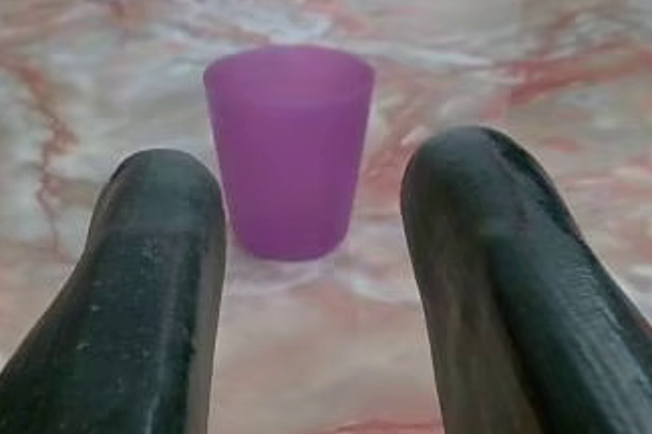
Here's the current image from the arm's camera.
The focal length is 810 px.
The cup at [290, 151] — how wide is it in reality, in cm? About 6.3 centimeters
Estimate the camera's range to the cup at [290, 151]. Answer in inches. About 13.2 inches
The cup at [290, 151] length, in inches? About 3.8 inches
